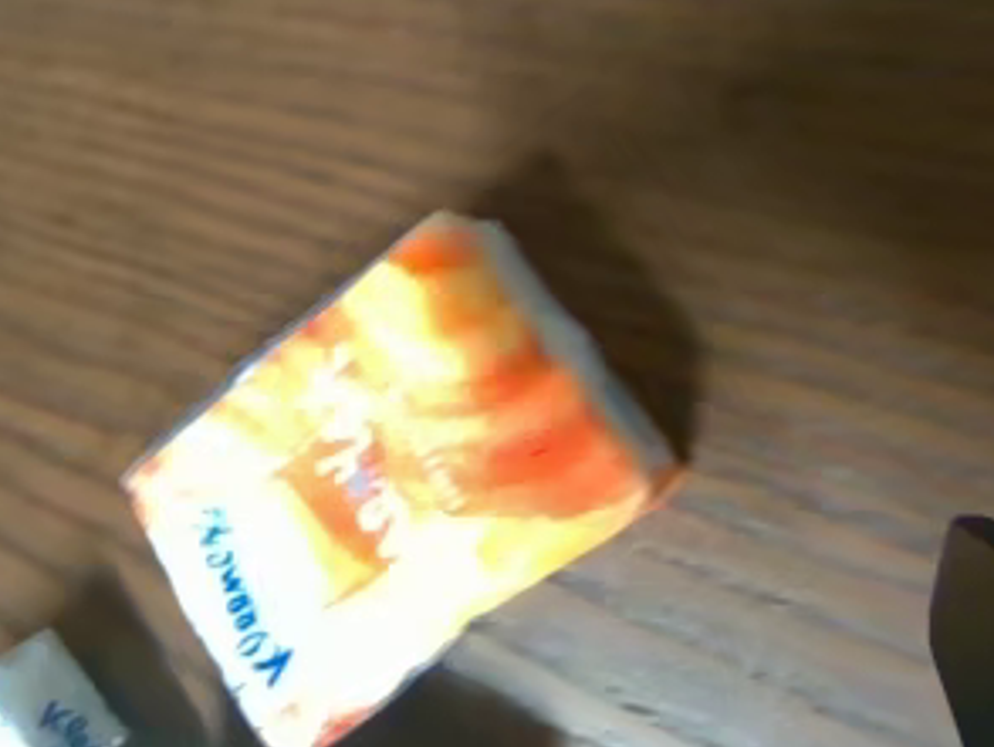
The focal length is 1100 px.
<question>Would choosing the teal packet at column 18, row 731 be an error if the request was for whichever of the teal packet at column 18, row 731 and the orange packet at column 424, row 454 is further right in the image?</question>
<answer>Yes</answer>
<question>Using pixel coordinates with the origin at the top-left corner, does the orange packet at column 424, row 454 have a smaller x value than the teal packet at column 18, row 731?</question>
<answer>No</answer>
